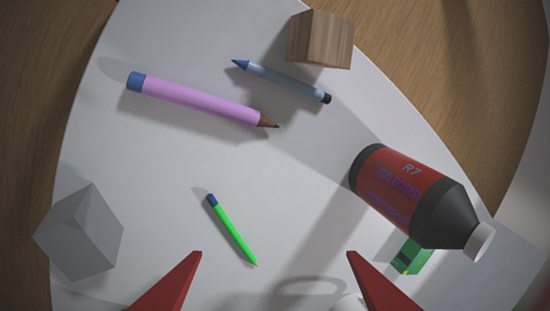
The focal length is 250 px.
<question>What's the distance to the box near (411,258) from the camera position?</question>
<answer>I'd estimate 338mm.</answer>
<question>Estimate the camera's range to the block near (80,234).</question>
<answer>Somewhere near 126mm.</answer>
<question>Quick one: how much further out is the pen near (230,228) than the bottle near (419,201)?</question>
<answer>That's about 47mm.</answer>
<question>what is distance of the marker near (196,100) to the camera</question>
<answer>163mm or so.</answer>
